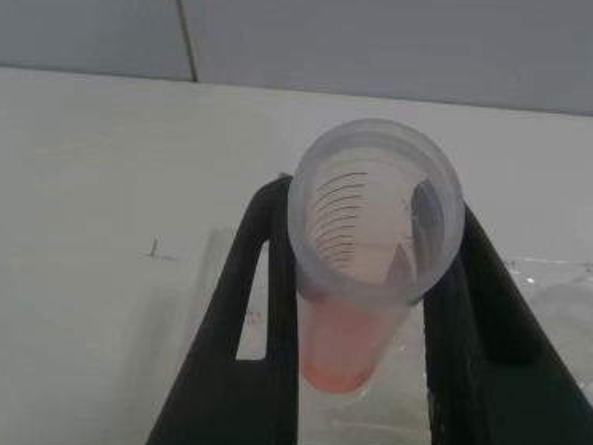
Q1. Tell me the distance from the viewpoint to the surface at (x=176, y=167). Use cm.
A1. It's roughly 35.4cm from the lens.

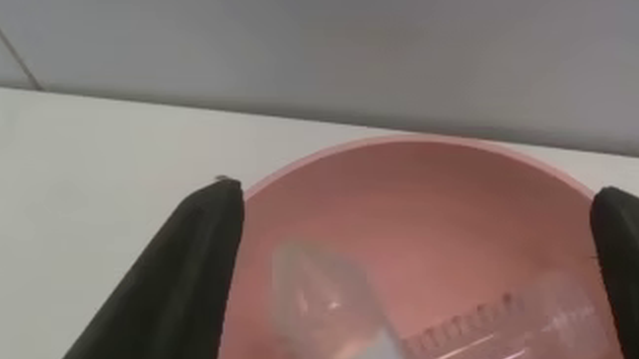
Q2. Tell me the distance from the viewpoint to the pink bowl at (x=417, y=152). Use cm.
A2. It's roughly 21.0cm from the lens.

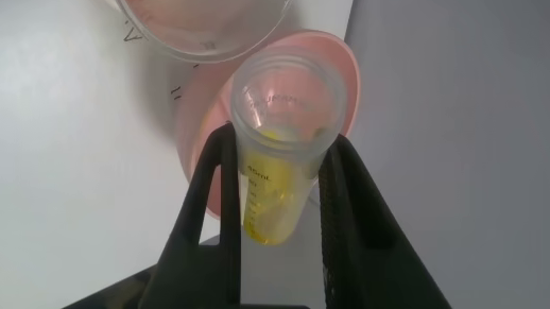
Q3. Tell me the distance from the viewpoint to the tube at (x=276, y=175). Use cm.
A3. It's roughly 11.2cm from the lens.

